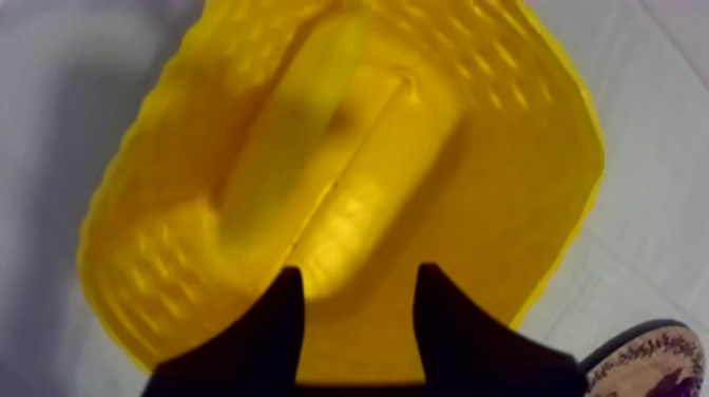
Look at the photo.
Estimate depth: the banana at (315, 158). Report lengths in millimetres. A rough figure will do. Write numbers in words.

two hundred fifty-two millimetres

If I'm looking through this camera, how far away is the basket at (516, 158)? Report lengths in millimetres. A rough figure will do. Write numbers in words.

two hundred seventeen millimetres

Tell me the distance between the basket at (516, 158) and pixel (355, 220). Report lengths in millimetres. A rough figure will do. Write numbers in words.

one hundred seven millimetres

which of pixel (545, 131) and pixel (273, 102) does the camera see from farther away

pixel (273, 102)

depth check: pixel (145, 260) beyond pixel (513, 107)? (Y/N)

N

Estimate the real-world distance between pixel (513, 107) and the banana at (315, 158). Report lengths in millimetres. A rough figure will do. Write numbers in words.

one hundred twenty-three millimetres

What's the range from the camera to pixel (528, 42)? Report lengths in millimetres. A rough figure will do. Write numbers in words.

one hundred ninety-seven millimetres

